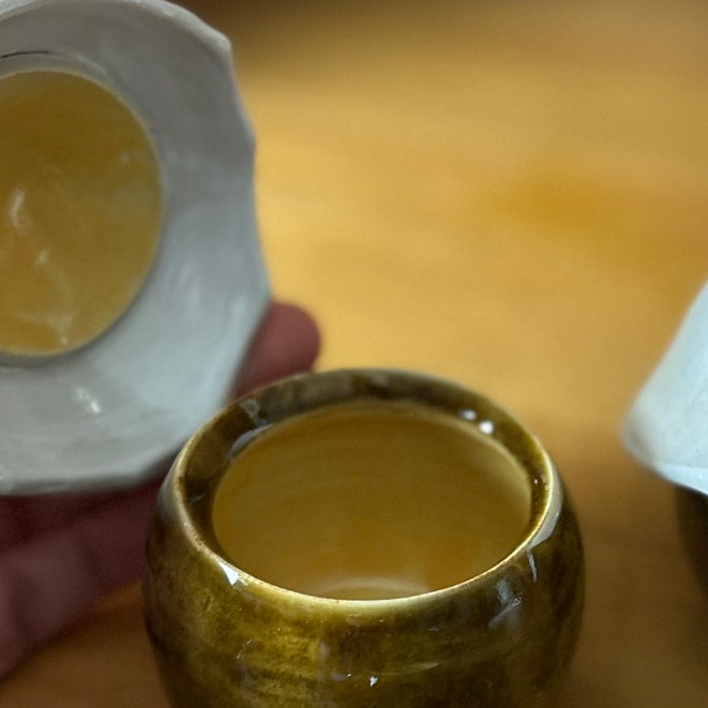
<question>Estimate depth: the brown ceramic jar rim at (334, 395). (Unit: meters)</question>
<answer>0.413m</answer>
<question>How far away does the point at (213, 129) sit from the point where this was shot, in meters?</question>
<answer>0.437m</answer>
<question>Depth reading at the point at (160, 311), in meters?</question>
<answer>0.440m</answer>
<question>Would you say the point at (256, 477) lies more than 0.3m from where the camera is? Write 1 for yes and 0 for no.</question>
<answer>1</answer>
